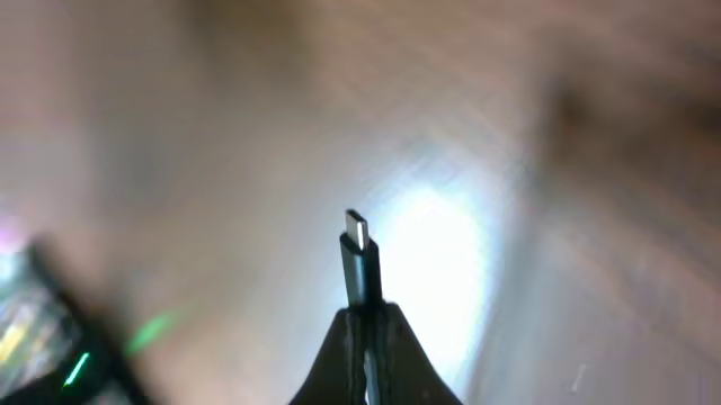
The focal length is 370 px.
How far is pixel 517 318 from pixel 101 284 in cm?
41.4

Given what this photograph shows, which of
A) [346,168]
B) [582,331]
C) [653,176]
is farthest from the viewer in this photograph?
[346,168]

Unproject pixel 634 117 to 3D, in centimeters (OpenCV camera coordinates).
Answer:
(8.3, -2.5, 10.8)

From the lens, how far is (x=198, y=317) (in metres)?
0.286

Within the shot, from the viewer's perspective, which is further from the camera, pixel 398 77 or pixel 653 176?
pixel 398 77

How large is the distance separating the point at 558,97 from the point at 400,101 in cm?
5.7

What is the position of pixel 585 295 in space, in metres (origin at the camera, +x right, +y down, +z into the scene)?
(0.080, 0.033, 0.128)

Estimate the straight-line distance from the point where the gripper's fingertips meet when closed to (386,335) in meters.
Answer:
0.021

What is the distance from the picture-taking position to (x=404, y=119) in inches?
5.84

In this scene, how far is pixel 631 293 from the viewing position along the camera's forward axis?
0.120 meters

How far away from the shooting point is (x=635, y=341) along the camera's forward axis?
0.401 feet

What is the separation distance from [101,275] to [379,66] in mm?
382

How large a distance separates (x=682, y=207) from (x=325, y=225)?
13.9cm

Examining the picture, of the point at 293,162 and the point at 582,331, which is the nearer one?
the point at 582,331

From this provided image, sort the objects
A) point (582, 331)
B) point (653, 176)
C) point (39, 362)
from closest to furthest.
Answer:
point (653, 176)
point (582, 331)
point (39, 362)

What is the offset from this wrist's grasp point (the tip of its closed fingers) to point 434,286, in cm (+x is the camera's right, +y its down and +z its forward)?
(3.4, 0.3, 6.6)

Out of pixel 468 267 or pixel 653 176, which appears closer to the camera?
pixel 653 176

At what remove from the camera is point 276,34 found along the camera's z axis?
0.569 feet

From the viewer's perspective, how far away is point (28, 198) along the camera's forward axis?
1.472 feet

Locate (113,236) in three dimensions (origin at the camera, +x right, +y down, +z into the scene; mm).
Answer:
(-226, 34, 337)

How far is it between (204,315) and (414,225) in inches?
7.99

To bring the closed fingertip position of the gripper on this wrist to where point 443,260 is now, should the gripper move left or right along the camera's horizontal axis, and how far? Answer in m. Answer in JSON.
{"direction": "right", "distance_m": 0.037}

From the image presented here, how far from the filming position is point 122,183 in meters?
0.300

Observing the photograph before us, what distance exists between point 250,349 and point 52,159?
30.4 cm

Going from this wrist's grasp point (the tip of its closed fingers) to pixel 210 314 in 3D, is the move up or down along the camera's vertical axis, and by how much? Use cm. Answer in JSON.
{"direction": "down", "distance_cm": 5.1}

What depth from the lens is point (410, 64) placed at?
141 mm

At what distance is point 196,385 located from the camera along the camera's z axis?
12.60 inches
